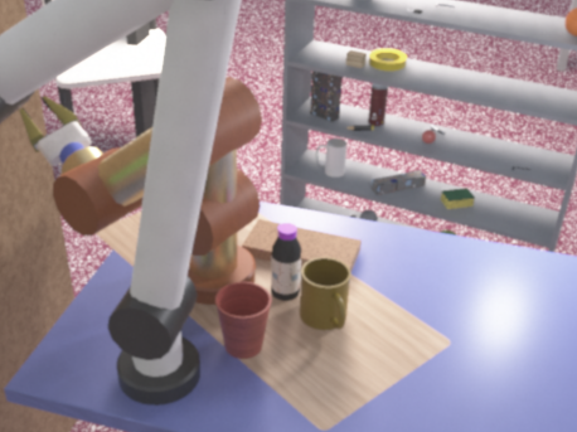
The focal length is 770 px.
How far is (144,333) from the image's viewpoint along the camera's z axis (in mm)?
1008

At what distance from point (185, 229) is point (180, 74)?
0.686 feet

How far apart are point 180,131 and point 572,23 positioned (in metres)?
1.49

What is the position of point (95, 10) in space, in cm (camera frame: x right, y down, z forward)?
(-19.6, -20.8, 78.0)

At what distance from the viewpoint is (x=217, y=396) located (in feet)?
3.59

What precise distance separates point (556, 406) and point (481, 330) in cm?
17.1

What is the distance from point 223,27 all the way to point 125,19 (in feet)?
0.33

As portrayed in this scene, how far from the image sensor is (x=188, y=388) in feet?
3.55

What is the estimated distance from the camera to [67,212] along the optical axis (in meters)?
1.24

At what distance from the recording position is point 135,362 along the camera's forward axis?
1078 mm

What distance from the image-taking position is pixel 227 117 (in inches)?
43.38

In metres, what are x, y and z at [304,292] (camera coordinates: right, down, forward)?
(0.024, 0.119, 1.198)

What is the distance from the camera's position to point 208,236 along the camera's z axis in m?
1.17

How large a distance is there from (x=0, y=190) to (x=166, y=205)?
0.69m

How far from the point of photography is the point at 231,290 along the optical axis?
116.0 centimetres

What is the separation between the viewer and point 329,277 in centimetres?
124.9

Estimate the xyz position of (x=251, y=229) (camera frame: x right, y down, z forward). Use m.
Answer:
(-0.070, 0.026, 1.439)
